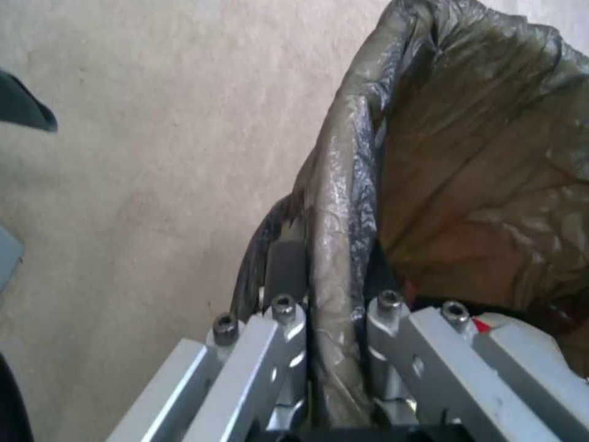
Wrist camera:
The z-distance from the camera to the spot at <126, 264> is 41.3 centimetres.
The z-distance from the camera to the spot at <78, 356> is 37.2 centimetres.
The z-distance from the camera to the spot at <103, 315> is 39.0 centimetres.
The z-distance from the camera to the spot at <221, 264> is 44.1 centimetres.
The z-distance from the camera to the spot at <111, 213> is 42.9 centimetres.
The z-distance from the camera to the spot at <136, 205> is 43.7 centimetres.
